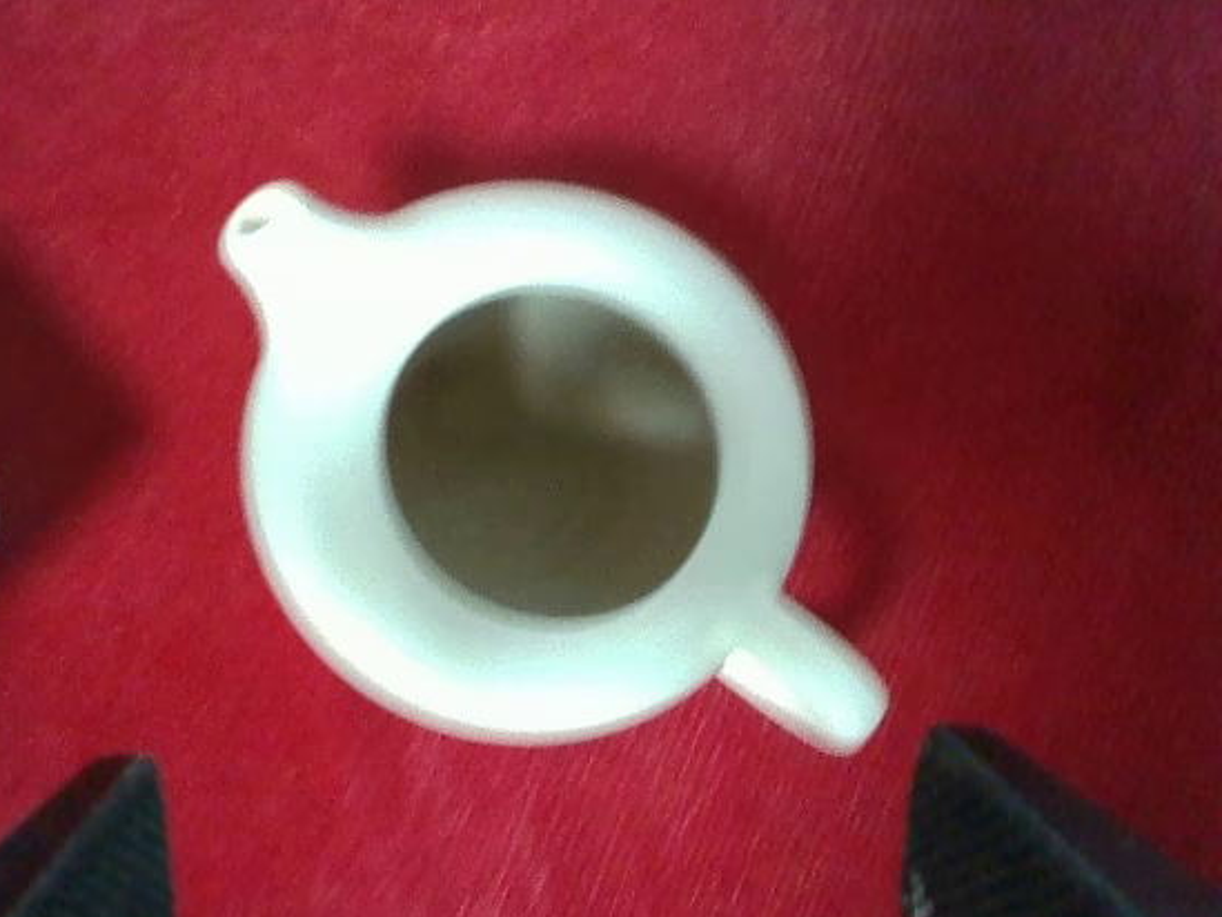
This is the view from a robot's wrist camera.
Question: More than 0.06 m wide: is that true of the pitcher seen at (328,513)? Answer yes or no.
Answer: Yes

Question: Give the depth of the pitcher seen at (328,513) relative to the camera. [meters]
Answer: 0.183 m

